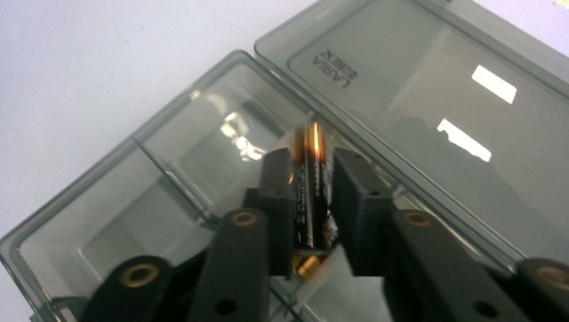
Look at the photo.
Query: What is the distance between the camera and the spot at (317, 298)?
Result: About 5.5 inches.
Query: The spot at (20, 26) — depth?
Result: About 7.8 inches.
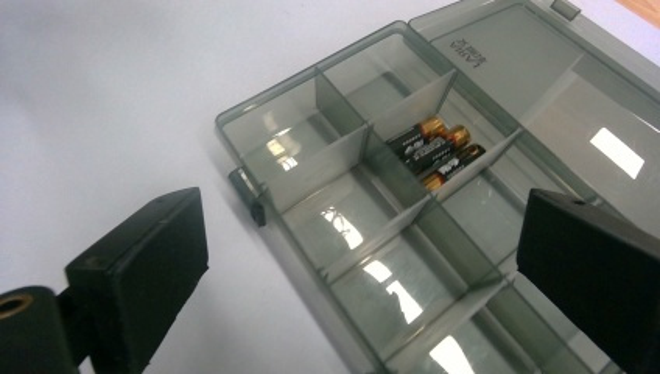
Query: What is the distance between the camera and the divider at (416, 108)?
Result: About 7.8 inches.
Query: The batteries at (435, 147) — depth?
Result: About 7.9 inches.
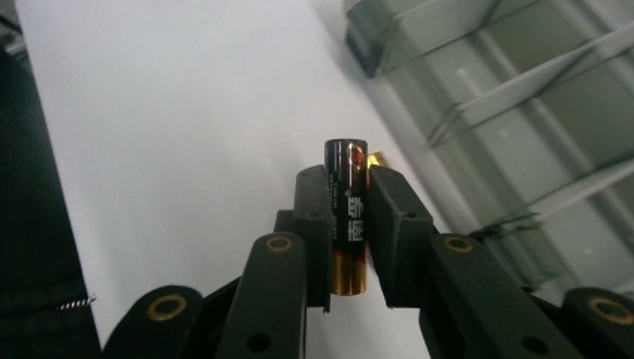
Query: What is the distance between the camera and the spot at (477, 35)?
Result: About 7.0 inches.
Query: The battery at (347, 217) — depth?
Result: About 4.0 inches.
